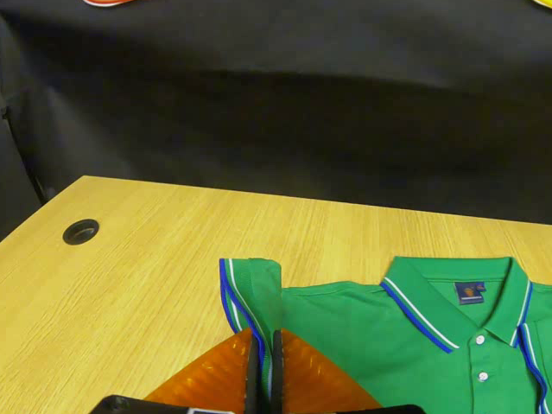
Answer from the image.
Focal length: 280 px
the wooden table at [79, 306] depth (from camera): 8.4 inches.
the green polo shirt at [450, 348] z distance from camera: 6.1 inches.
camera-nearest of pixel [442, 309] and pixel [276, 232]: Pixel [442, 309].
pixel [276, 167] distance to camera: 15.4 inches.
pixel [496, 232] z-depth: 11.5 inches.
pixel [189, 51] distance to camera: 11.5 inches.
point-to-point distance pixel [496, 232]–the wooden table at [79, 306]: 20.5 inches.
